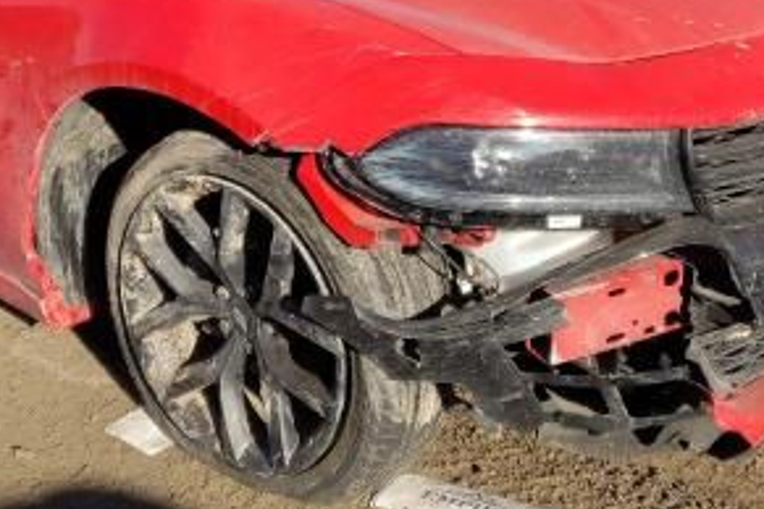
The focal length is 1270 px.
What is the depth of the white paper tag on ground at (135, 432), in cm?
294.9
